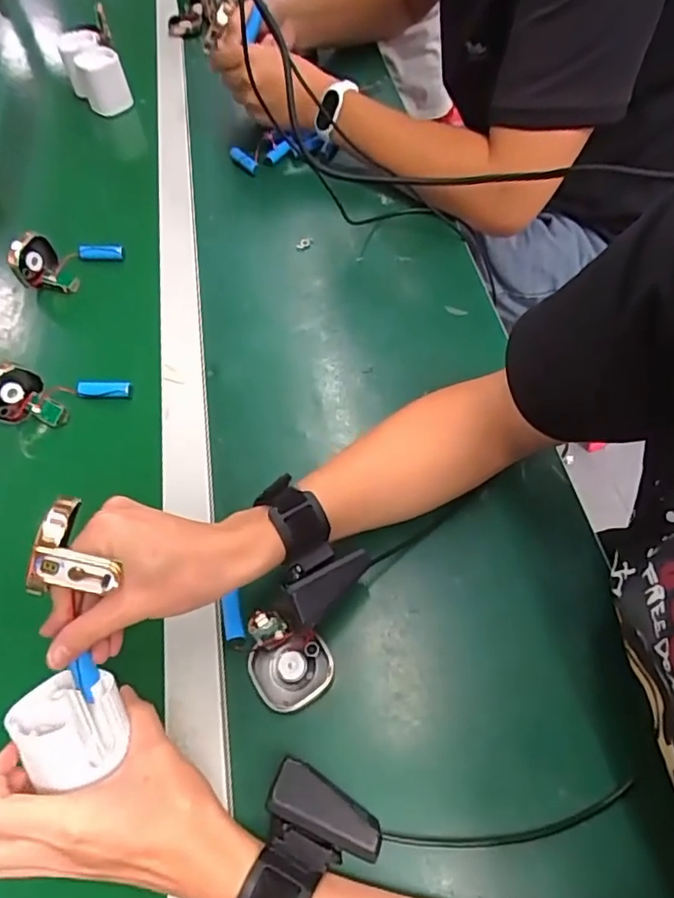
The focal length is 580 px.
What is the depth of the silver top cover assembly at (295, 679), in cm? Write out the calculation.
Opposite edges: (248, 673), (334, 673)
True size ~ 6.0 cm
Size in the image = 334 - 248 = 86 px
Depth = focal length * true size / size in the image = 580 * 6.0 / 86 = 40.5 cm
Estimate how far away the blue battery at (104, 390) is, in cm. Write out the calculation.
Opposite edges: (76, 390), (131, 390)
True size ~ 5.4 cm
Size in the image = 131 - 76 = 55 px
Depth = focal length * true size / size in the image = 580 * 5.4 / 55 = 56.9 cm
